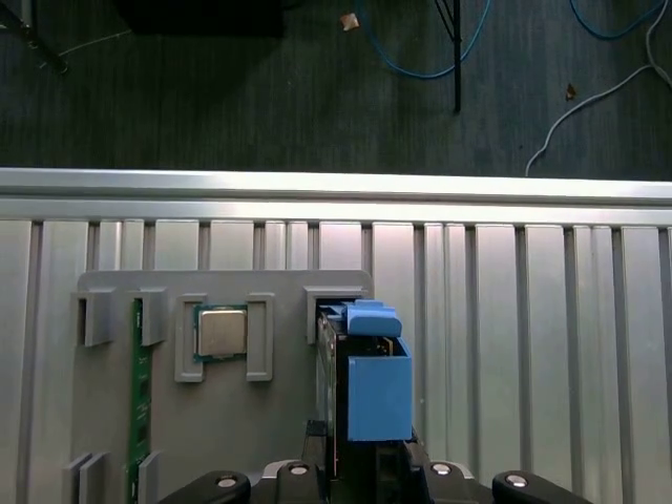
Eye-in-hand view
Question: Which is further off, the spot at (337, 137) or the fixture near (211, 442)?
Answer: The spot at (337, 137).

Question: What depth would a depth sensor at the camera report for the processor chip near (222, 332)? (Unit: cm)
Answer: 27.8 cm.

Question: What is the distance between the camera and the disk near (368, 390)? (Unit: cm)
Answer: 12.3 cm.

Question: Tell me the distance from the viewpoint to the spot at (360, 145). (Unit: cm)
Answer: 114.0 cm.

